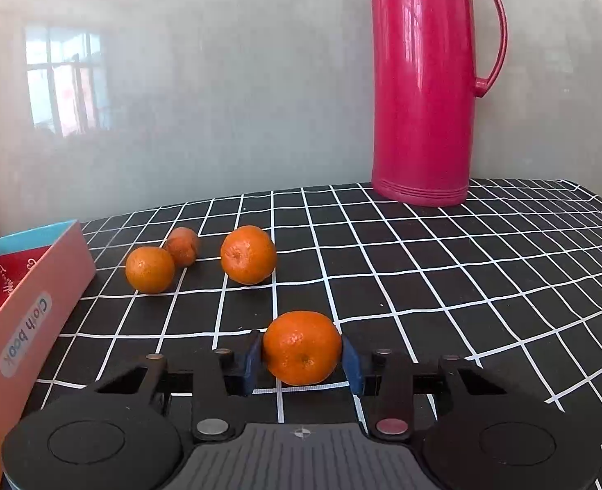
The tall pink thermos jug at column 426, row 92 lies at roughly 29 cm from the camera.
The mandarin at column 302, row 347 lies at roughly 12 cm from the camera.
The point at column 337, row 42 lies at roughly 35 cm from the camera.
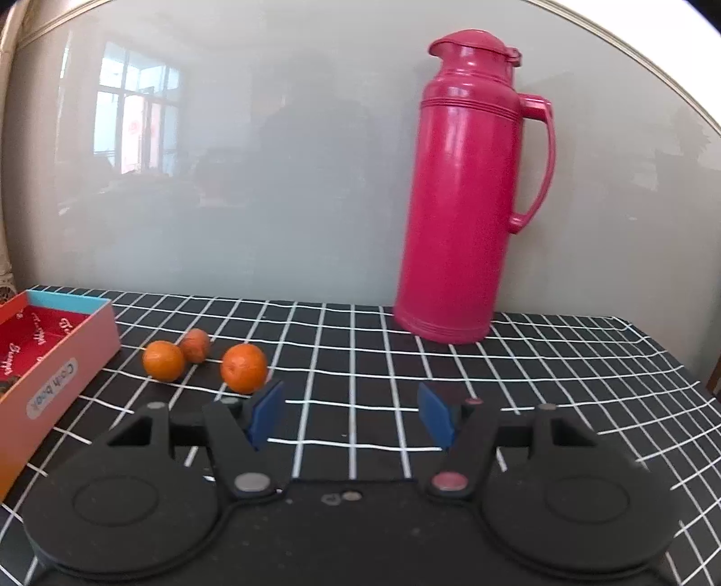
The pink flask at column 469, row 189 lies at roughly 33 cm from the camera.
The counter at column 496, row 374 lies at roughly 34 cm from the camera.
The point at column 158, row 144 lies at roughly 40 cm from the camera.
